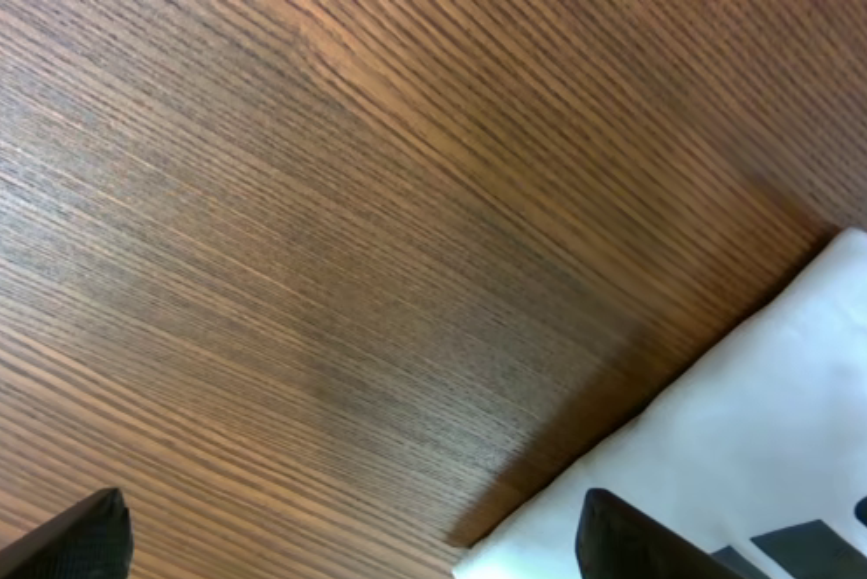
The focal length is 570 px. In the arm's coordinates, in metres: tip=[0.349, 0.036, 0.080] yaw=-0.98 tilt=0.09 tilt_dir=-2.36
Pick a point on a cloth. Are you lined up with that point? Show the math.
Cloth: at (768, 448)
Where the gripper would land: (353, 271)
Offset right in the image ≈ 0.136 m
Offset up in the image ≈ -0.054 m
Image right, in the arm's axes = (cos(yaw), sin(yaw)) = (cos(-0.98), sin(-0.98)) = (0.557, -0.830)
Image up, in the arm's axes = (-sin(yaw), cos(yaw)) = (0.830, 0.557)
Move = offset right * image right + offset up * image up = 0.136 * (0.557, -0.830) + (-0.054) * (0.830, 0.557) = (0.031, -0.143) m
Goal = tip + move = (0.349, 0.036) + (0.031, -0.143) = (0.380, -0.107) m
Length of the move = sqrt(0.031^2 + (-0.143)^2) = 0.146 m
Lined up (within 0.02 m)? 0.146 >= 0.02, so no
